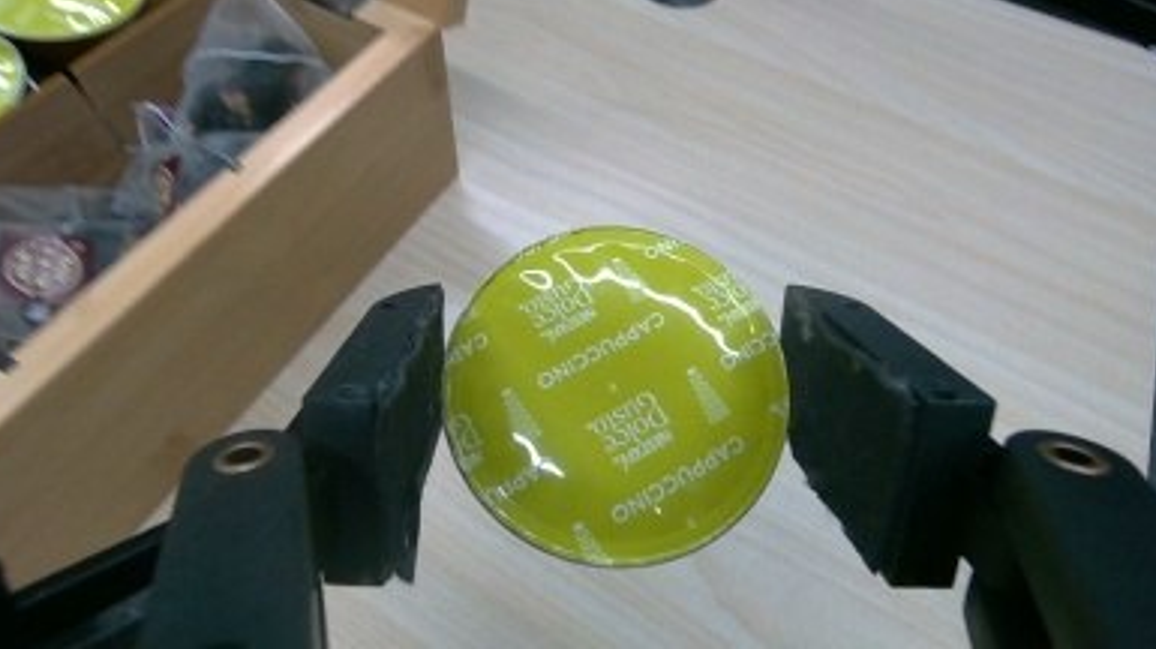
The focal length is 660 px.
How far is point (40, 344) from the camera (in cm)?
15.0
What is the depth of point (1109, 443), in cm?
22.6
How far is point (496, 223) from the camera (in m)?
0.27
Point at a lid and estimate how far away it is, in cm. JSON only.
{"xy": [620, 395], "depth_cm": 8.3}
